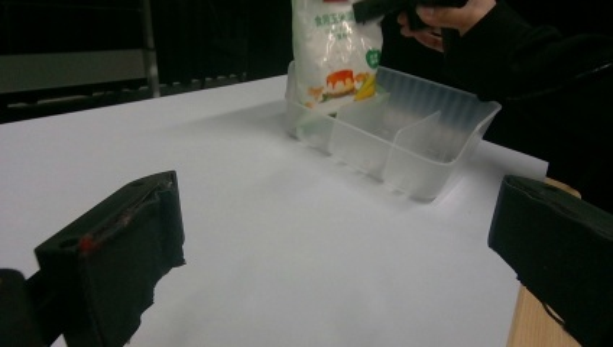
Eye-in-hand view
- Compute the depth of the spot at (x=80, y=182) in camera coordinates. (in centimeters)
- 28.2 centimetres.
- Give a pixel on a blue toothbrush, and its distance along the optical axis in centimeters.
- No blue toothbrush in this image.
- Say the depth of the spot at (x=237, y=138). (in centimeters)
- 39.9 centimetres.
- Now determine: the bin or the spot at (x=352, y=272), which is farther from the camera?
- The bin.
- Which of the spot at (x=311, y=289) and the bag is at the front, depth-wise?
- The spot at (x=311, y=289).
